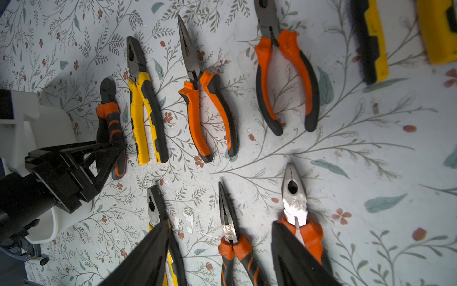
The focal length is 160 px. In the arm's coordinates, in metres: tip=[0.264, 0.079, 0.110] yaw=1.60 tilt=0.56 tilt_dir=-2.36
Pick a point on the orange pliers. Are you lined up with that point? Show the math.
Orange pliers: pixel (284, 39)
Where the gripper would land: (257, 180)
Offset right in the picture ≈ 0.027 m
Offset up in the picture ≈ 0.134 m
Picture right, in the arm's axes = (cos(yaw), sin(yaw)) = (cos(1.60), sin(1.60)) = (-0.029, 1.000)
Picture up, in the arm's axes = (-sin(yaw), cos(yaw)) = (-1.000, -0.029)
Move = offset right × picture right + offset up × picture up = 0.027 × (-0.029, 1.000) + 0.134 × (-1.000, -0.029) = (-0.135, 0.023) m
Goal = tip + move = (0.264, 0.079) + (-0.135, 0.023) = (0.129, 0.102) m
Length of the move = √((-0.135)² + 0.023²) = 0.137 m
Lined up (within 0.02 m)? 0.137 ≥ 0.02, so no
